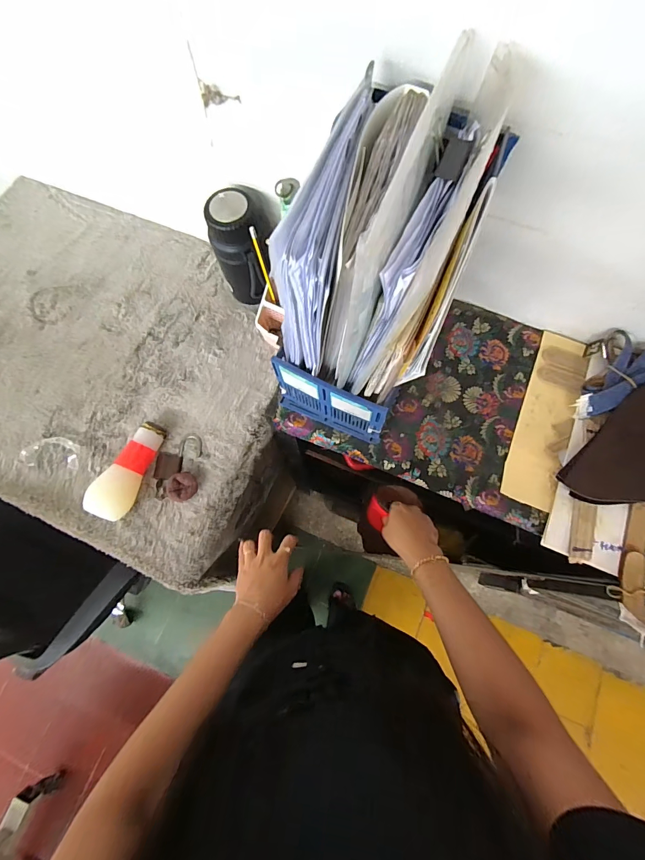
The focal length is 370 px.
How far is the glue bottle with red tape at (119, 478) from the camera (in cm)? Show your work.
Endpoints: (158, 426), (97, 517)
Real size ≈ 19.0 cm
Size in the image = √((158 - 97)² + (517 - 426)²) = 110 px
Distance = focal length · real size / size in the image = 370 · 19.0 / 110 = 63.9 cm
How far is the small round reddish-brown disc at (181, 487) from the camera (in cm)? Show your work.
Endpoints: (164, 487), (198, 487)
Real size ≈ 5.9 cm
Size in the image = 198 - 164 = 34 px
Distance = focal length · real size / size in the image = 370 · 5.9 / 34 = 64.2 cm
